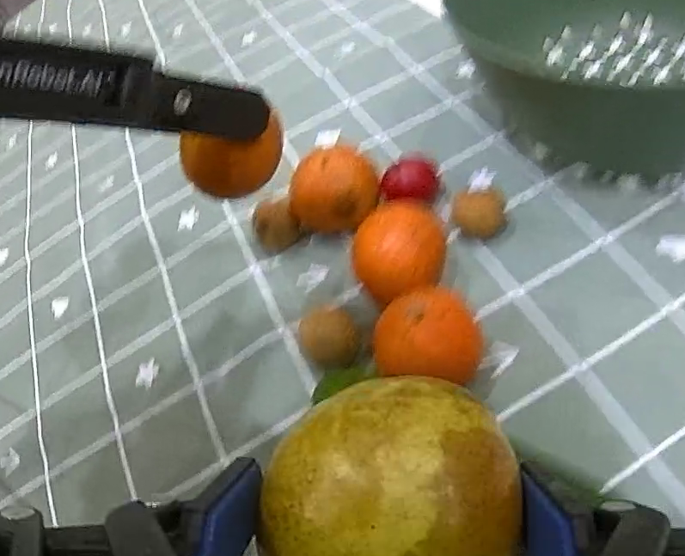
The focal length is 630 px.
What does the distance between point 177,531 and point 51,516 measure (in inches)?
9.29

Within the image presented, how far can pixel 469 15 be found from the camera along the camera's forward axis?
31.8 centimetres

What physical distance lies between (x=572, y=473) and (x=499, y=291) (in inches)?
3.58

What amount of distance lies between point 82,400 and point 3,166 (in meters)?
0.339

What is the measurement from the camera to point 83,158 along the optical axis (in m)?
0.490

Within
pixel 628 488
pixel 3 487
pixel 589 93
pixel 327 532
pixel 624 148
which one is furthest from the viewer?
pixel 3 487

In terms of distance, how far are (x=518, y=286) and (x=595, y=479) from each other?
0.096 metres

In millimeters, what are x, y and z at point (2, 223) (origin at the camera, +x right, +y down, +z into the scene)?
(-282, -49, 481)

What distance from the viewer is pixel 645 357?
0.238 metres

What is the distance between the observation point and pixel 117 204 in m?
0.427

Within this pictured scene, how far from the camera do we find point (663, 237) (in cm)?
26.9

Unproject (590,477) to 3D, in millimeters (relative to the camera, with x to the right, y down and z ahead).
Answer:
(91, 72, 216)

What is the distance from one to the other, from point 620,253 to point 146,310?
9.80 inches

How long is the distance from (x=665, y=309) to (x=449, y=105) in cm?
18.7

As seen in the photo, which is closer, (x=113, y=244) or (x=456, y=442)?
(x=456, y=442)

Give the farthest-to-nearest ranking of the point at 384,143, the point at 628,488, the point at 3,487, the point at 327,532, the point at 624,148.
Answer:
1. the point at 384,143
2. the point at 3,487
3. the point at 624,148
4. the point at 628,488
5. the point at 327,532

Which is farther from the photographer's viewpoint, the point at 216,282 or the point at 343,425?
the point at 216,282

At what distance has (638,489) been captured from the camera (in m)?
0.206

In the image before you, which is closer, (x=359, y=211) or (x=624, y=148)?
(x=624, y=148)

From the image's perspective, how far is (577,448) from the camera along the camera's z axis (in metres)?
0.225

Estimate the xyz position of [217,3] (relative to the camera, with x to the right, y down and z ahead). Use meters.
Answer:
(-0.127, -0.274, 0.598)

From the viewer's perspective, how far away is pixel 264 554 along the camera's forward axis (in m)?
0.118

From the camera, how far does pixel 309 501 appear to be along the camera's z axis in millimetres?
112
